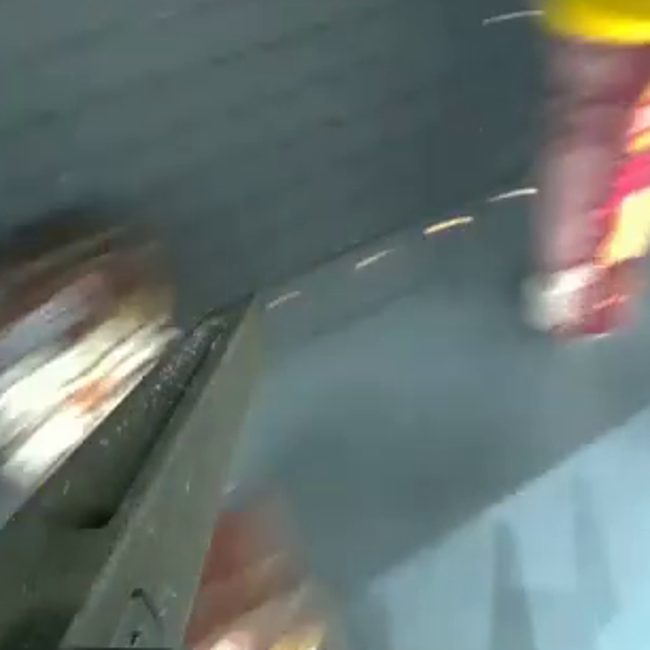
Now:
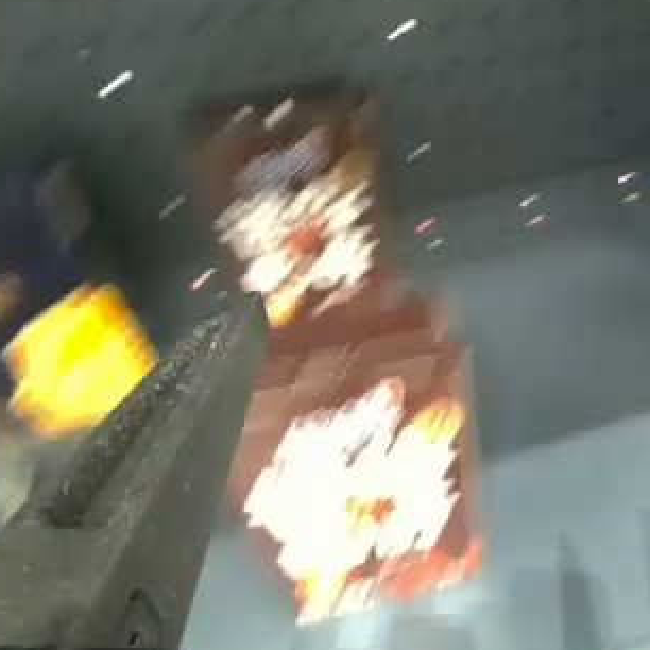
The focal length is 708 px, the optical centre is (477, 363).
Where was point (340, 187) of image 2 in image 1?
[131, 327]
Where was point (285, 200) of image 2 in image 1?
[60, 359]
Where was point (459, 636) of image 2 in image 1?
out of view
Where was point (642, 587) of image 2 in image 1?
out of view
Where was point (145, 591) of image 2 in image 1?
on the gripper
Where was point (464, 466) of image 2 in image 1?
out of view
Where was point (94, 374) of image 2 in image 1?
out of view
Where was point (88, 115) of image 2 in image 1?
out of view
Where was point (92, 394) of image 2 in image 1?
out of view
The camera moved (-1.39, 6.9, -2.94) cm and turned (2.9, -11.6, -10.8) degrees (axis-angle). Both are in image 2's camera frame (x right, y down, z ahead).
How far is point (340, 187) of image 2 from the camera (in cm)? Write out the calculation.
In image 1: (131, 327)
Lens distortion: small
Corrected for the turn = (131, 327) rotated by (-2.9, 11.6, 10.8) degrees = (303, 317)
Shift in y = 317 - 187 = 130 px
Pixels from centre = 317 - 363 = -46 px
Depth = (focal length · move down - pixels from centre · move ahead) / shift = (708 · 6.9 - (-46) · (-2.94)) / 130 = (4885.2 - 135.24) / 130 = 4749.96 / 130 = 36.5 cm
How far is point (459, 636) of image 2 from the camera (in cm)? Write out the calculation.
In image 1: out of view, so can't triangulate
Depth ≈ 32.0 cm
